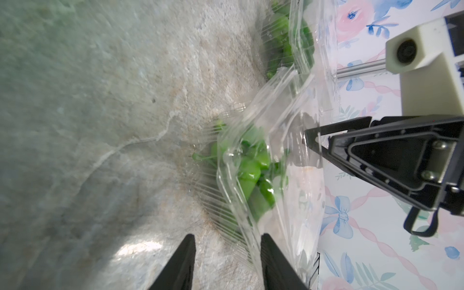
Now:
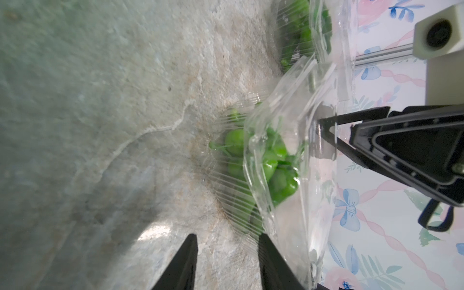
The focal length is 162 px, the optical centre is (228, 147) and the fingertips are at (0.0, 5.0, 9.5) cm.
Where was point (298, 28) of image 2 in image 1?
[282, 43]
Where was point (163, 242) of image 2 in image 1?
[146, 256]
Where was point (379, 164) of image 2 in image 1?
[357, 173]
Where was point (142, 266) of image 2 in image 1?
[123, 283]
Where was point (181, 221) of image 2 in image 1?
[166, 233]
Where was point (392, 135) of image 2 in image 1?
[366, 145]
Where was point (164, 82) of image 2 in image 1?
[148, 94]
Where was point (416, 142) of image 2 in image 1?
[391, 150]
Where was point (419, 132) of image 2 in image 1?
[392, 142]
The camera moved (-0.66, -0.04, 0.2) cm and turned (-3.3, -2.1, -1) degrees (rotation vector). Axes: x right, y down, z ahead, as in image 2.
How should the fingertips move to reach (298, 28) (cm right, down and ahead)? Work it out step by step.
Same point in image 1: (282, 43)
Lens distortion: small
With the camera's turn undone = (282, 43) rotated by (3.3, 2.1, 1) degrees = (293, 29)
Shift in x = 293 − 298 = -5 px, too small to triangulate
Estimated depth ≈ 18.6 cm
Right of the camera ≈ 8.1 cm
Down from the camera ≈ -12.9 cm
From the fingertips = (right, down, depth) − fingertips = (8.1, -12.9, 18.6) − (0.0, 5.0, 9.5) = (8.1, -17.9, 9.1) cm
Between the fingers? no
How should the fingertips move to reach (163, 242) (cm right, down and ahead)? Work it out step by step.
Same point in image 1: (146, 256)
Lens distortion: small
With the camera's turn undone = (146, 256) rotated by (3.3, 2.1, 1) degrees = (154, 240)
Shift in x = 154 − 163 = -9 px, too small to triangulate
Estimated depth ≈ 10.5 cm
Right of the camera ≈ -4.2 cm
Down from the camera ≈ 5.8 cm
From the fingertips = (right, down, depth) − fingertips = (-4.2, 5.8, 10.5) − (0.0, 5.0, 9.5) = (-4.2, 0.8, 1.0) cm
Between the fingers? maybe
